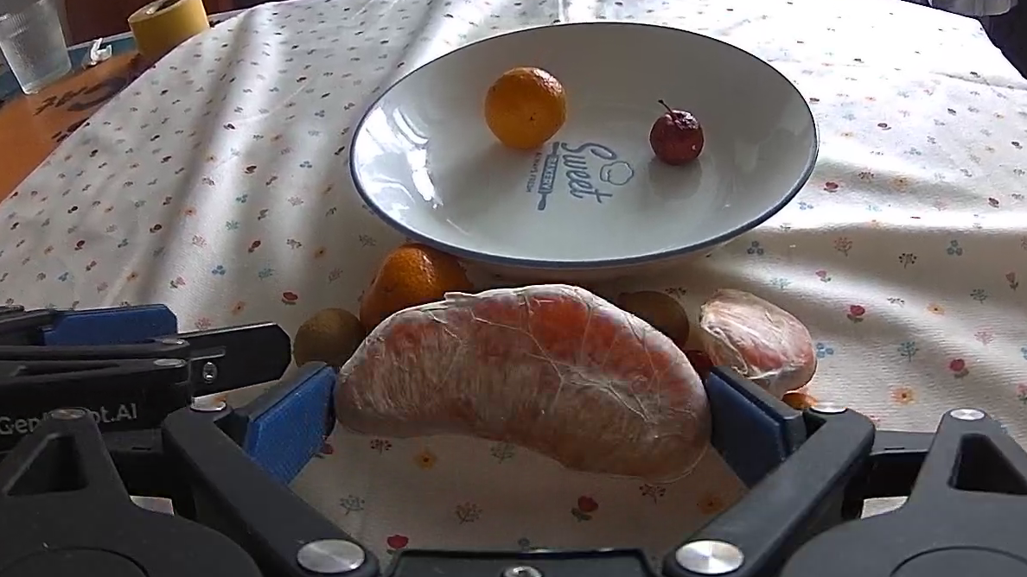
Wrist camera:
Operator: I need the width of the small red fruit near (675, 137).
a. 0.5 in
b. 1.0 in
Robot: b
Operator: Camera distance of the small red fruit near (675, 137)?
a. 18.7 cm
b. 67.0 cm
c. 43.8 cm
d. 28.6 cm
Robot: d
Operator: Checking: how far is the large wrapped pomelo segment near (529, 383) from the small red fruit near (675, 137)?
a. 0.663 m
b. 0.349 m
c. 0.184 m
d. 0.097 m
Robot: c
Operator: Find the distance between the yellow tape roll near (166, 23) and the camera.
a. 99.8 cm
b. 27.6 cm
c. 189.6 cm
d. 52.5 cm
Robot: d
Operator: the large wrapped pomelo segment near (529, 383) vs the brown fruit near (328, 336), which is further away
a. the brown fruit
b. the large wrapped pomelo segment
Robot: a
